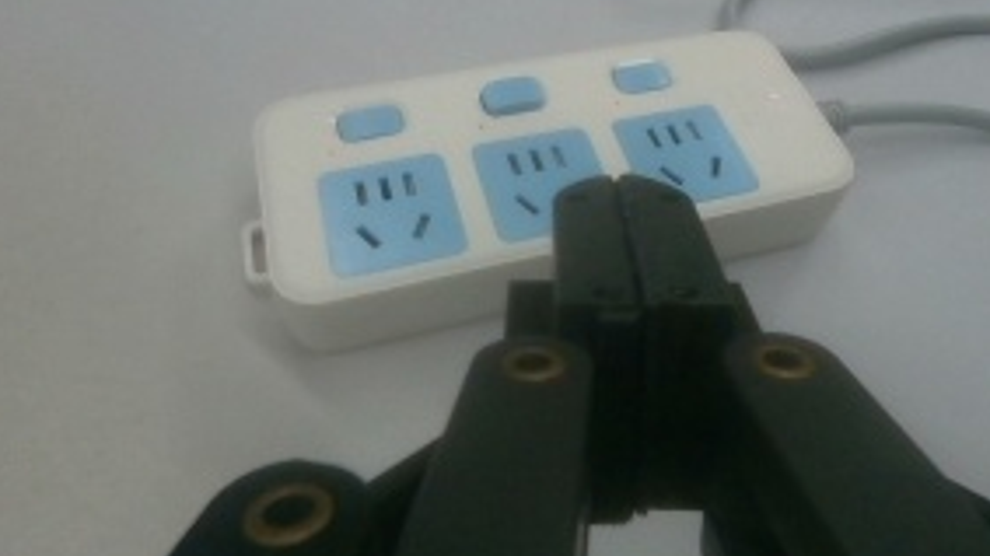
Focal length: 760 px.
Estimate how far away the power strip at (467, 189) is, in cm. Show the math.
Real span ~ 17.5 cm
Opposite edges: (246, 239), (816, 112)
Apparent span = sqrt((816 - 246)**2 + (239 - 112)**2) = 584 px
Distance from the camera = focal length * real span / apparent span = 760 * 17.5 / 584 = 22.8 cm
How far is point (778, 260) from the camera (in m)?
0.235
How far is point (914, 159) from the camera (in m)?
0.267
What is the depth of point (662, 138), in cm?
22.2
